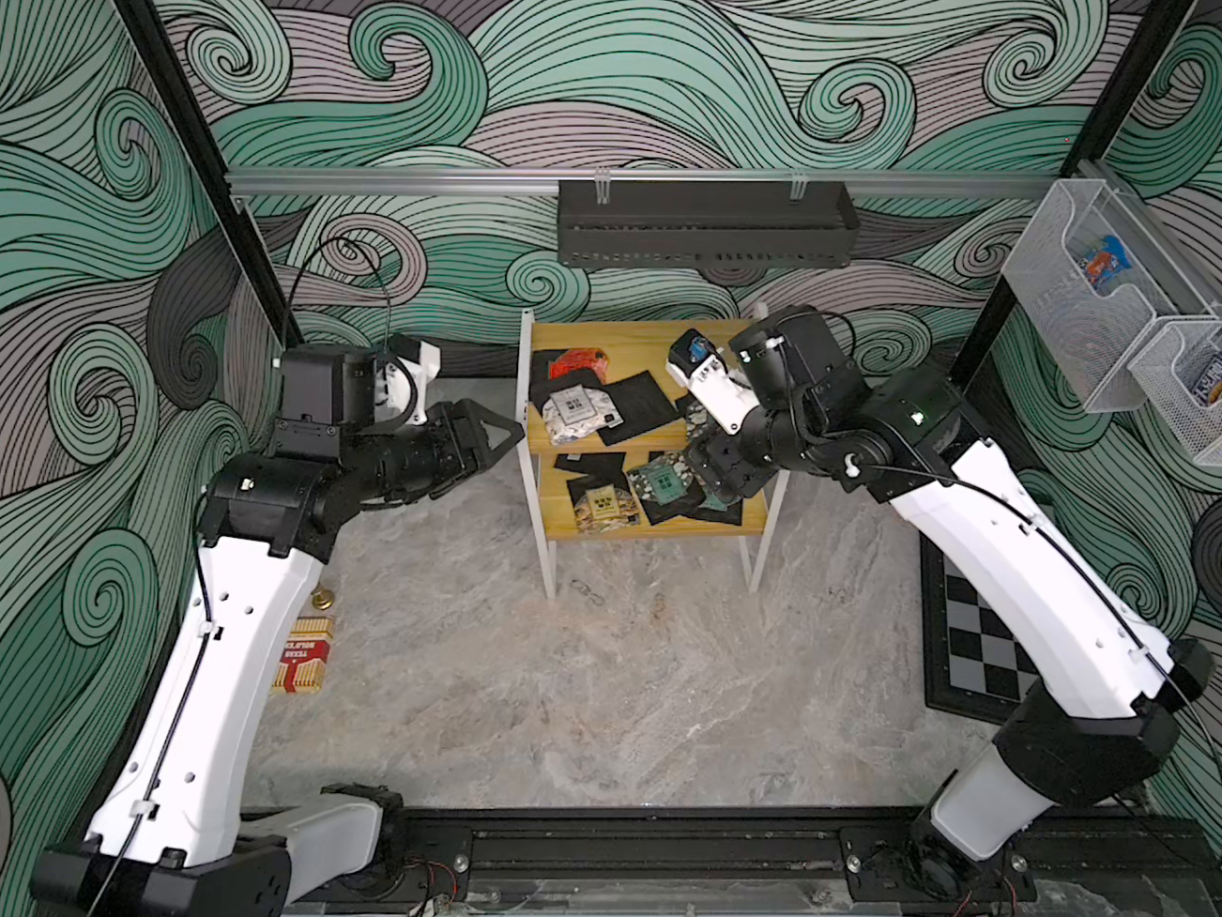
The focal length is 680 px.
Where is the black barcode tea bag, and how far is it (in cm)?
(599, 474), 90.1 cm
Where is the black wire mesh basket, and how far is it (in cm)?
(612, 223), 97.1 cm
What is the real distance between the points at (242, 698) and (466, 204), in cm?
80.3
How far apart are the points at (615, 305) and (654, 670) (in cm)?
59.6
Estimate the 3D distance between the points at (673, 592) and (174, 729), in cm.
67.7
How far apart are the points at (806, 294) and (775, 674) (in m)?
0.619
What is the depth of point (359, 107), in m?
0.908
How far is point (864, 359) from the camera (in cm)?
125.8
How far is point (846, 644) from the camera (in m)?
0.918
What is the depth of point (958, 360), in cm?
124.2
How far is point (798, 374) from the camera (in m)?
0.484
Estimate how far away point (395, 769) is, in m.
0.820
